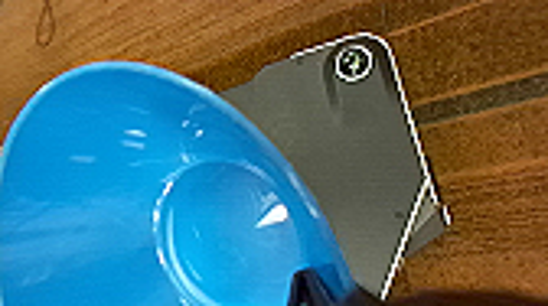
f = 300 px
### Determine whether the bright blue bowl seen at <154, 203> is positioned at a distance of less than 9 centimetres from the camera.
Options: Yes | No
No

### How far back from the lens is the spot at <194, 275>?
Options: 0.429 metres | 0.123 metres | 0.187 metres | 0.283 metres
0.187 metres

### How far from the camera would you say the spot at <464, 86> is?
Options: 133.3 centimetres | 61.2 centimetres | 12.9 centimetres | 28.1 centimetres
61.2 centimetres

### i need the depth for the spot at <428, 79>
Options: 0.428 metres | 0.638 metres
0.638 metres

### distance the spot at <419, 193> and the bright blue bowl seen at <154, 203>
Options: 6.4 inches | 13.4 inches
13.4 inches

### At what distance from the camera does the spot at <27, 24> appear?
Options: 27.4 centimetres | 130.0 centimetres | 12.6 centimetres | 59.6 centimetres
130.0 centimetres

